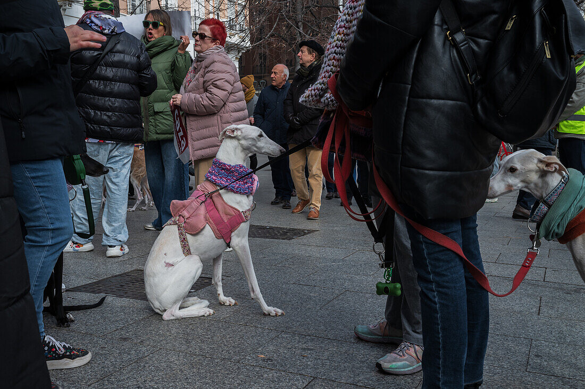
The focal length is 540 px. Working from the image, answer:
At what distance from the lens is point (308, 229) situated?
723 cm

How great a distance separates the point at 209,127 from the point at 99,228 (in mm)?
2452

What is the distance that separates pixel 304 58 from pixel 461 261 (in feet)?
21.3

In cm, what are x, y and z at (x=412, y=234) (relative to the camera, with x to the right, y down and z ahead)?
(47, 16, 211)

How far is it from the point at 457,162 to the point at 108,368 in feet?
7.01

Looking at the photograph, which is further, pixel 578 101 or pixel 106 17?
pixel 106 17

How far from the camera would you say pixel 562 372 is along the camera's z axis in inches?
110

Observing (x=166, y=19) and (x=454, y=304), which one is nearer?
(x=454, y=304)

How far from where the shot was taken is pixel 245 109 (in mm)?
6012

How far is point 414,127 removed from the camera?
1884mm

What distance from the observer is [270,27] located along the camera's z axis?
20.7 metres

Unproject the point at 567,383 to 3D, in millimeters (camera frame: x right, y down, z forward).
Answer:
(1371, 942, 2688)

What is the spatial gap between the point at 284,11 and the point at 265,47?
3121mm

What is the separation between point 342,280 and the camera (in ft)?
15.1

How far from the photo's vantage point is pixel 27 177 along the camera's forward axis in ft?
8.39

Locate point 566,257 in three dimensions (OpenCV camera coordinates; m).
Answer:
(2.82, 0.65, 5.55)

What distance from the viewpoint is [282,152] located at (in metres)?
4.68

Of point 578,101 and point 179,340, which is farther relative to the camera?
point 179,340

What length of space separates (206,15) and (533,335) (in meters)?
18.3

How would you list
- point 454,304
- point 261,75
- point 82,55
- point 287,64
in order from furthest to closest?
1. point 261,75
2. point 287,64
3. point 82,55
4. point 454,304

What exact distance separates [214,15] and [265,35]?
289 centimetres

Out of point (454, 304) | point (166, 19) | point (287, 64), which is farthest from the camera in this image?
point (287, 64)

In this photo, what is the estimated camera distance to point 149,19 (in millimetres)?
6445
